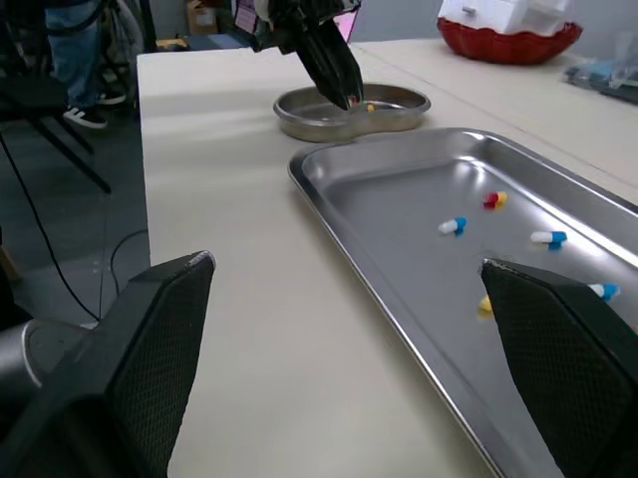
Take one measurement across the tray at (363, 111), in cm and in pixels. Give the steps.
Physical size: about 16.0 cm
Edge pixels: (280, 117), (429, 108)
Size in the image = sqrt((429 - 280)^2 + (117 - 108)^2) = 149 px
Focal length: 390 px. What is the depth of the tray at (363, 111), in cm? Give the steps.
Depth = focal length * physical size / size in the image = 390 * 16.0 / 149 = 41.9 cm
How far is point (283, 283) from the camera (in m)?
0.236
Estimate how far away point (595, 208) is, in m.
0.280
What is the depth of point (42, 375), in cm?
29.7
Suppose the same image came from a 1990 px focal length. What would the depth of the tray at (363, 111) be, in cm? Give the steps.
Depth = focal length * physical size / size in the image = 1990 * 16.0 / 149 = 213.7 cm
